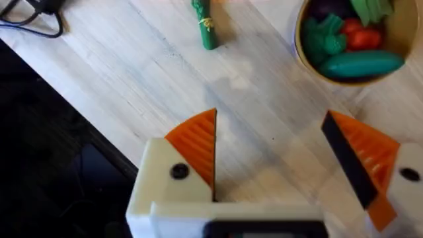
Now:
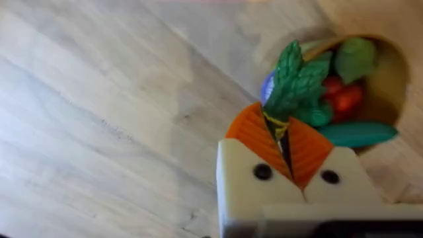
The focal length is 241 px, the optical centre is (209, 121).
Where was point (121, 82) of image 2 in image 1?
[183, 11]
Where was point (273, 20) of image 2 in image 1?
out of view
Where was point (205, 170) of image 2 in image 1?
[233, 96]
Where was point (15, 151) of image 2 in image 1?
[103, 52]
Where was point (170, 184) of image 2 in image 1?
[202, 102]
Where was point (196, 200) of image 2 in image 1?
[221, 121]
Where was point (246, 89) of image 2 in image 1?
[278, 31]
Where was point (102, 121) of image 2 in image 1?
[164, 39]
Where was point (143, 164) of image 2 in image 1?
[185, 80]
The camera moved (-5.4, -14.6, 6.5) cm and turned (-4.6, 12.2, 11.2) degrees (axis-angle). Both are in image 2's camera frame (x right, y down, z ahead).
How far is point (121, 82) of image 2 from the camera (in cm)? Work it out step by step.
Match in image 1: (183, 11)
Lens distortion: small
Corrected for the turn = (183, 11) rotated by (4.6, -12.2, -11.2) degrees = (101, -7)
Parallax in y = -7 - 82 = -89 px
Pixels from centre = -7 - 121 = -128 px
Depth = (focal length * move down - pixels from centre * move ahead) / parallax = (241 * (-14.6) - (-128) * 6.5) / (-89) = (-3518.6 - (-832)) / (-89) = -2686.6 / (-89) = 30.2 cm
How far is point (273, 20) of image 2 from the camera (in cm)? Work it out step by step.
Match in image 1: out of view, so can't triangulate
Depth by eye ≈ 30.4 cm
